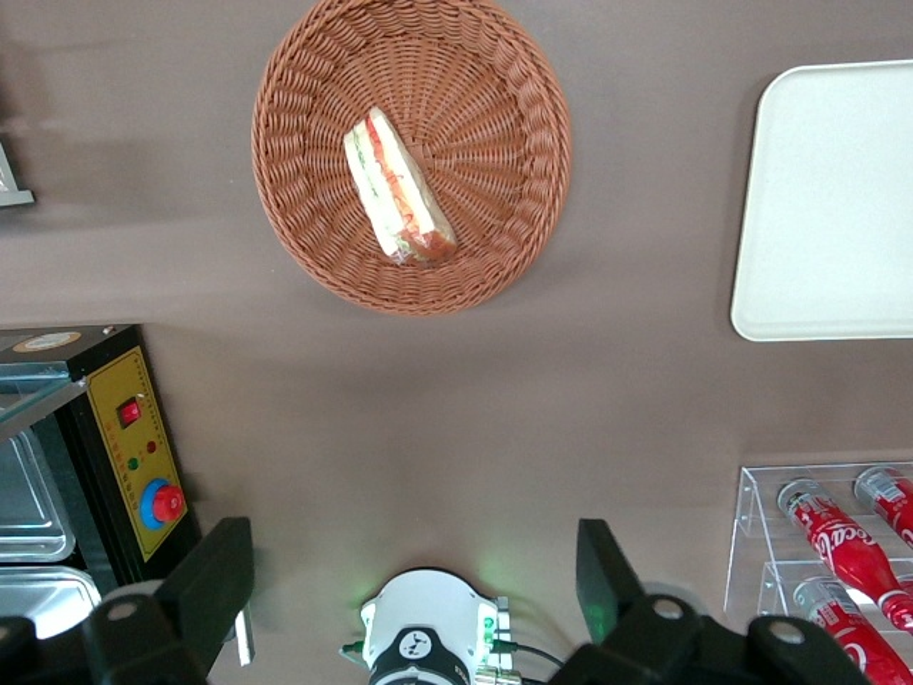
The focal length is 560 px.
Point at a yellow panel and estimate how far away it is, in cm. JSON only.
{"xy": [121, 457], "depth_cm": 59.1}
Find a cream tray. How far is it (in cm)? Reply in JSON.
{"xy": [835, 200], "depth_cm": 54.3}
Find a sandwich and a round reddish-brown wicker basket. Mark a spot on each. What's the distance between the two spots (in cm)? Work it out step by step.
Sandwich: pixel (397, 189), depth ≈ 48.0 cm
Round reddish-brown wicker basket: pixel (307, 214), depth ≈ 56.4 cm
Offset across the image ≈ 10.1 cm
Depth offset = 56.4 - 48.0 = 8.4 cm
Straight-line distance = √(offset across the image² + depth offset²) = √(10.1² + 8.4²) = 13.1 cm
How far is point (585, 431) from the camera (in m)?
0.656
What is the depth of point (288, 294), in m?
0.617
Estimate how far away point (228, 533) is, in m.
0.136
